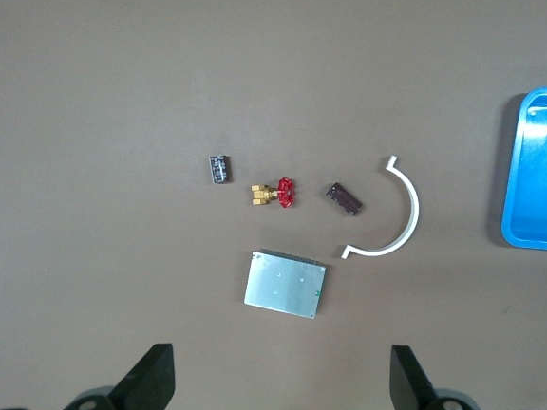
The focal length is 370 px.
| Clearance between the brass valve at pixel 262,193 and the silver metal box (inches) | 3 in |
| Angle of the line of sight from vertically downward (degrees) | 9° |
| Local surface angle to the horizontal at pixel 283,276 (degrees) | 1° |
